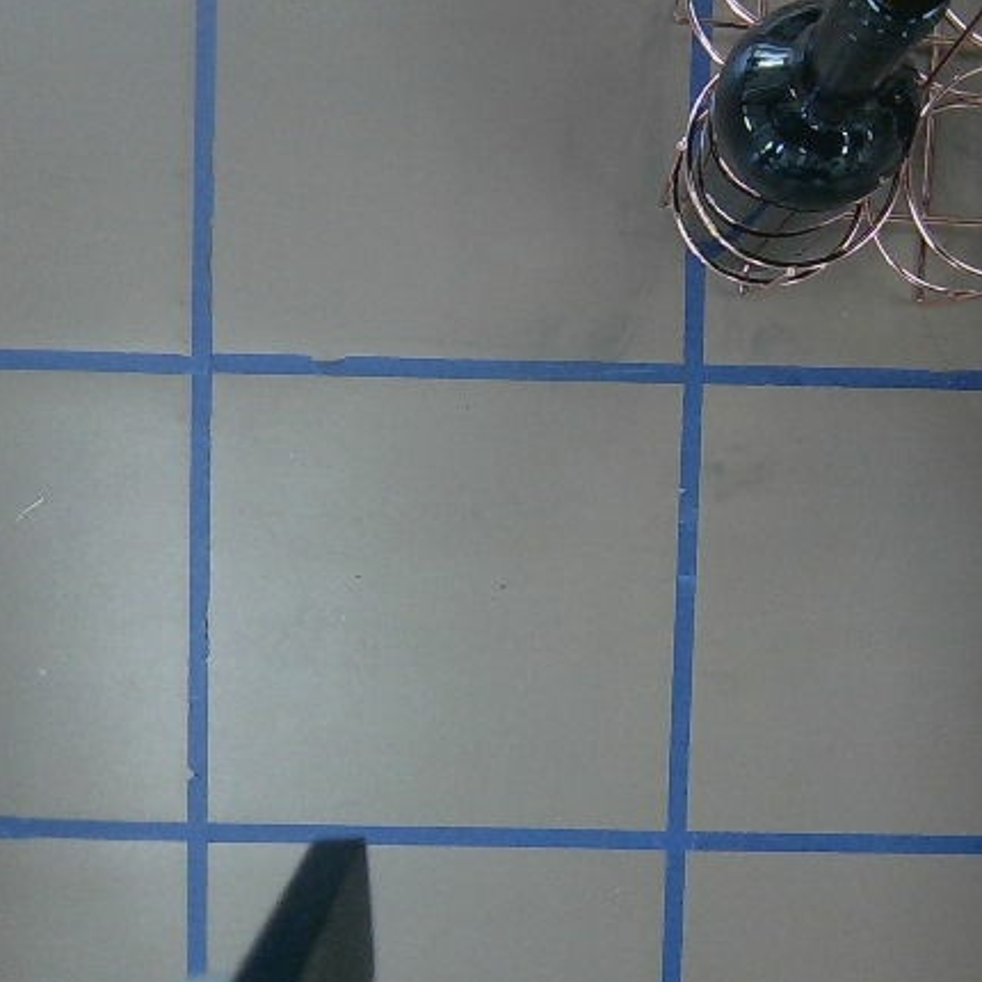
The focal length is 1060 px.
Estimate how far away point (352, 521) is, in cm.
53.3
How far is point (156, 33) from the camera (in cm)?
51.5
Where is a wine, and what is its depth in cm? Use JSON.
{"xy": [811, 122], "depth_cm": 34.6}
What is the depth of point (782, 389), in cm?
53.3
